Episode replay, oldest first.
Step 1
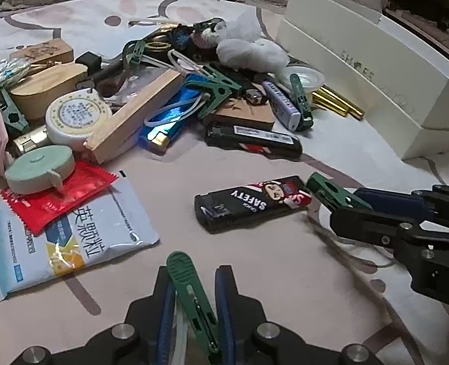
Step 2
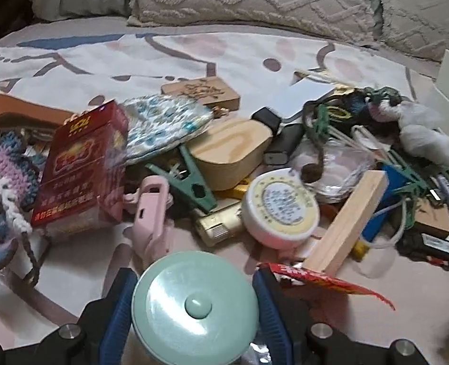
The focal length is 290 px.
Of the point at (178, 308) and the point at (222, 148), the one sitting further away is the point at (222, 148).
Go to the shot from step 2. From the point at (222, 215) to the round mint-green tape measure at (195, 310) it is 0.095 metres.
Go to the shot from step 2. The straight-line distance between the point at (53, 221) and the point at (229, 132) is 0.147 metres.
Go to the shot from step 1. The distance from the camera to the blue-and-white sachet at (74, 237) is 0.140 metres.
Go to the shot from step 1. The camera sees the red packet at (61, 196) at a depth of 0.152 metres.
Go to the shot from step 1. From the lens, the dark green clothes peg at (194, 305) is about 0.104 metres away.
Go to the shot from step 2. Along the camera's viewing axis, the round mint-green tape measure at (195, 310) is 0.093 metres out.
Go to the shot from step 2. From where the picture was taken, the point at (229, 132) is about 0.231 metres away.
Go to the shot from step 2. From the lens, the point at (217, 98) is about 0.297 metres away.
